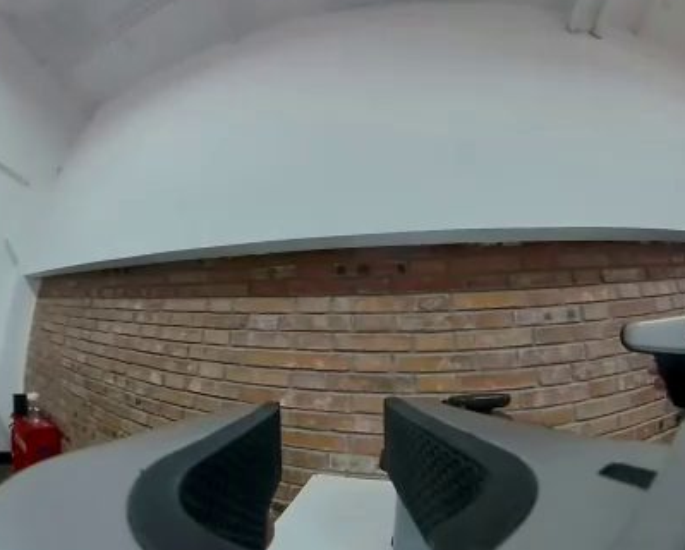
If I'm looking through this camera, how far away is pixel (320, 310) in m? Roughly 0.80 metres.
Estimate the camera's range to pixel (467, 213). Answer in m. Roughly 0.65 metres.
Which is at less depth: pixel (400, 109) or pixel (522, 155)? Pixel (522, 155).
